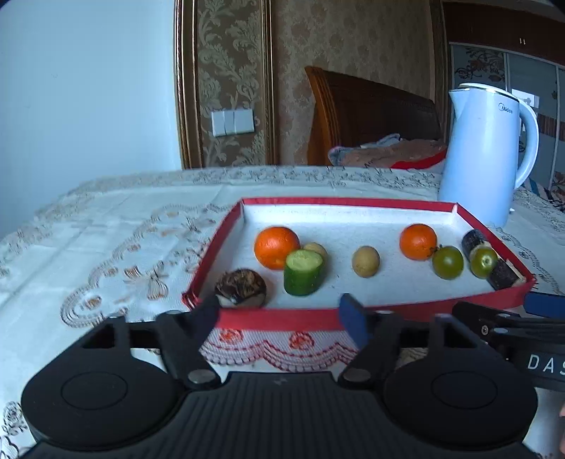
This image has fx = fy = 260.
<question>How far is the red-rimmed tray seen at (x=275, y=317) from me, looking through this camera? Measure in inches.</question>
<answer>6.9</answer>
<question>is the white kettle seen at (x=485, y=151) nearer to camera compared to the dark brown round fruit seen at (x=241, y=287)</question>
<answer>No.</answer>
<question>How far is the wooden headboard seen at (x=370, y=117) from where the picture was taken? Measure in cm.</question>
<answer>135.0</answer>
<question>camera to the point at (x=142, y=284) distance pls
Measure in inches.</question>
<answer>9.4</answer>
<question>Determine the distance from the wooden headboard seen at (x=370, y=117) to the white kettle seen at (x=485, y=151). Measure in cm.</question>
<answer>119.0</answer>
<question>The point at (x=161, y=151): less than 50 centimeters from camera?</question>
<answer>No.</answer>
